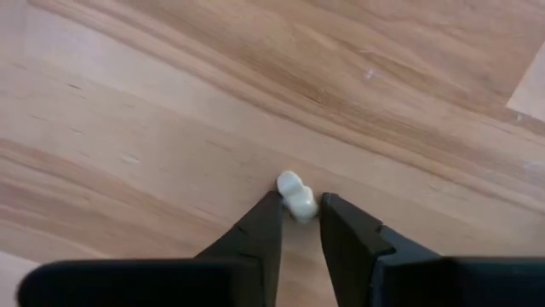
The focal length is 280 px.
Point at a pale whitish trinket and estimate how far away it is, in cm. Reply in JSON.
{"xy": [300, 203], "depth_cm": 10.3}
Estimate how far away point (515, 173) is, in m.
0.099
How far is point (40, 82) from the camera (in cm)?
10.0
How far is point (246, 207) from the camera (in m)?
0.108
